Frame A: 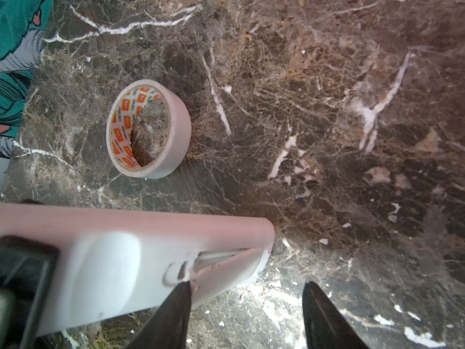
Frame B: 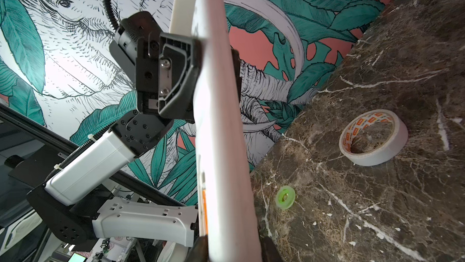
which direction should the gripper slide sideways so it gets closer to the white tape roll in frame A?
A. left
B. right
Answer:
A
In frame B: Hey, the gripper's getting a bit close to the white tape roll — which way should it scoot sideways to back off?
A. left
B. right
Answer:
A
